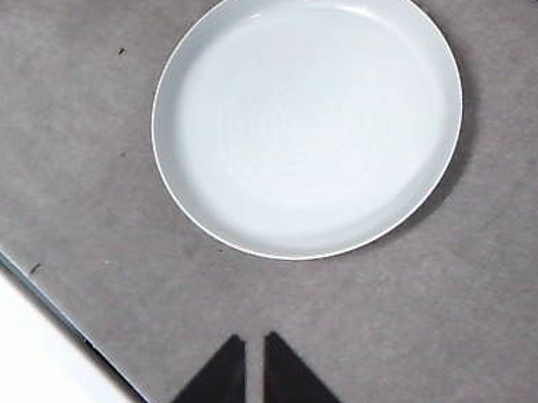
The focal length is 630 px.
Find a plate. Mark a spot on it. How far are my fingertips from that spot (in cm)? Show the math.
Where the fingertips would meet: pixel (256, 355), depth ≈ 12.3 cm
Plate: pixel (306, 106), depth ≈ 39.5 cm
Ahead = object depth − fingertip depth = 39.5 − 12.3 = 27.2 cm
Right of the fingertips ≈ 3.4 cm
Down from the fingertips ≈ -9.0 cm
Straight-line distance = √(ahead² + right² + down²) = √(27.2² + 3.4² + (-9.0)²) = 28.9 cm
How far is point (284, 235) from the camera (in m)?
0.373
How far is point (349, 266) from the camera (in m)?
0.365
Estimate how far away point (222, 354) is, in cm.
11.3
